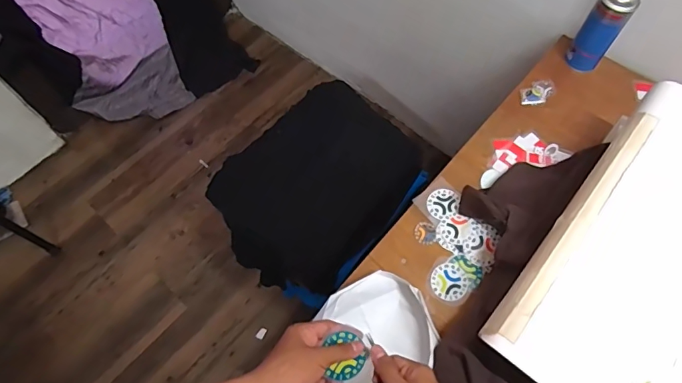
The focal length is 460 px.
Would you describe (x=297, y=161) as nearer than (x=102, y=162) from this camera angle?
Yes

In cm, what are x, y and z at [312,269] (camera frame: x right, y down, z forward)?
(-6.5, 17.7, 104.7)

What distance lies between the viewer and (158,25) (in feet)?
6.006

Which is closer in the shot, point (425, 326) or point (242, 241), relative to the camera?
point (425, 326)

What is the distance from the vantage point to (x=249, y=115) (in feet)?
6.053

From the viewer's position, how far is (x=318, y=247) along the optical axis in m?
1.064

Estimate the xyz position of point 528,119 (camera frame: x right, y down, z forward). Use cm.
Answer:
(35.8, -13.7, 86.2)

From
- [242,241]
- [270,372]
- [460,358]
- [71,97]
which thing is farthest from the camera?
[71,97]

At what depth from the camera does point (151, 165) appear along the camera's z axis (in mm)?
1759

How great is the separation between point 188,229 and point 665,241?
1.399 m

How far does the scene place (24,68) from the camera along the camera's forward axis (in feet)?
4.956

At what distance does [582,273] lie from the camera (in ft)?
1.882

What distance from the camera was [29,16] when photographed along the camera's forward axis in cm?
140.2

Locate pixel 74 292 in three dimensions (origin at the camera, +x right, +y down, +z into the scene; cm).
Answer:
(-87.4, 33.0, 153.4)

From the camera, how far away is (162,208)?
165.3 centimetres

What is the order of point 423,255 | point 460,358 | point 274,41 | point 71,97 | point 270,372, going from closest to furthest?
point 270,372 < point 460,358 < point 423,255 < point 71,97 < point 274,41

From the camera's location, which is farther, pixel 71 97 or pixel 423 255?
pixel 71 97

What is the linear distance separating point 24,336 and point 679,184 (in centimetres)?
176.9

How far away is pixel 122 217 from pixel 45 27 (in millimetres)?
664

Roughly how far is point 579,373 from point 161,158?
161.0 centimetres

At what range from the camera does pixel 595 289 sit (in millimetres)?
566

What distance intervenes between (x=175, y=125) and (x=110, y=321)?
2.508 ft

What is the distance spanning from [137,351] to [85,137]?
2.833 ft
